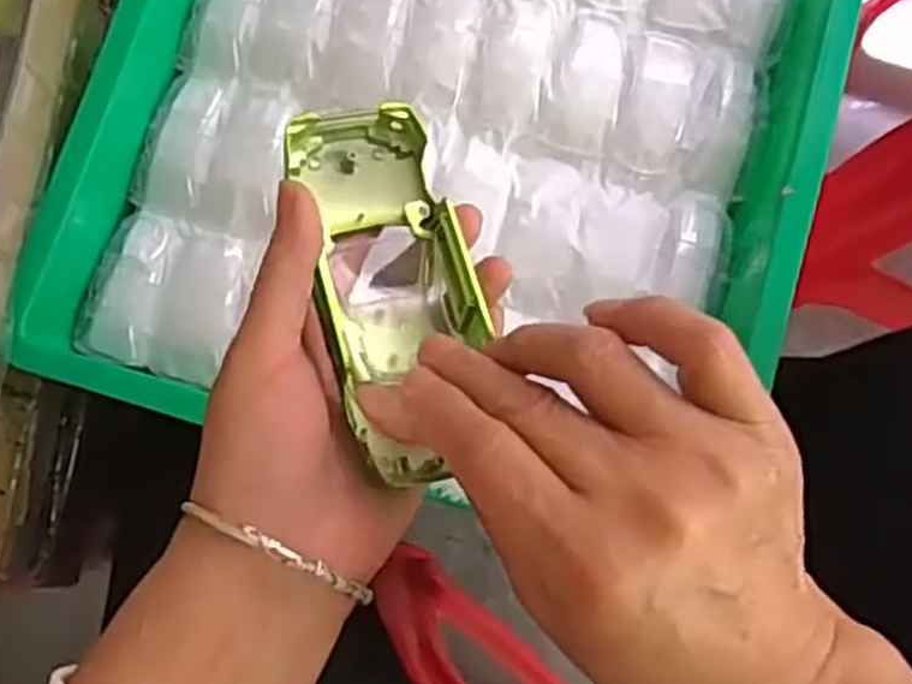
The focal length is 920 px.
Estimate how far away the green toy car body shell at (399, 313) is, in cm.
32.2
